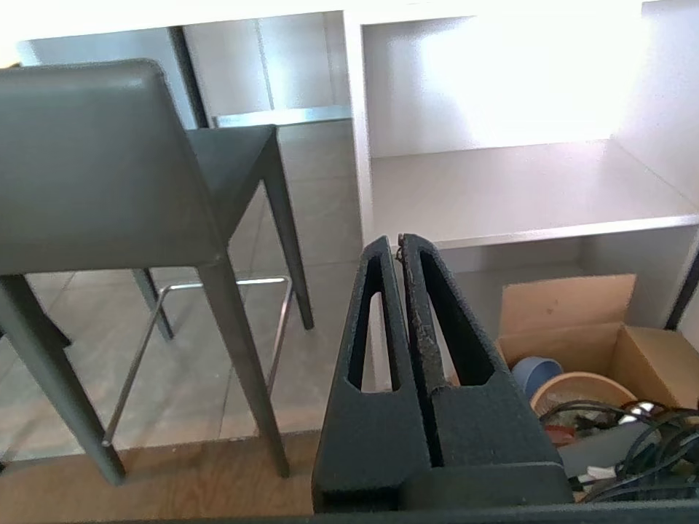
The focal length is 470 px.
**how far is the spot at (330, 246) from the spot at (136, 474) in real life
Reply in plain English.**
A straight line from the spot at (136, 474) to the spot at (330, 246) would be 78.6 centimeters long.

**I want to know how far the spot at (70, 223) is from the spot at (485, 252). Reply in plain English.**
The estimated distance from the spot at (485, 252) to the spot at (70, 223) is 75.6 centimeters.

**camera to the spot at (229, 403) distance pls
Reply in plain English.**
The depth at the spot at (229, 403) is 100.4 centimeters.

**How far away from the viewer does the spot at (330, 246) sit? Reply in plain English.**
Looking through the camera, the spot at (330, 246) is about 143.6 centimeters away.

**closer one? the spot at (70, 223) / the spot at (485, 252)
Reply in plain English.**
Of the spot at (485, 252) and the spot at (70, 223), the one nearer the lens is the spot at (70, 223).

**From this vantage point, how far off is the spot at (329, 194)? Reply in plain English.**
Judging by eye, the spot at (329, 194) is 169.7 centimeters from the camera.

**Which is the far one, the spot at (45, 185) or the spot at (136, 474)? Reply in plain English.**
When the spot at (45, 185) and the spot at (136, 474) are compared by camera distance, the farther is the spot at (136, 474).

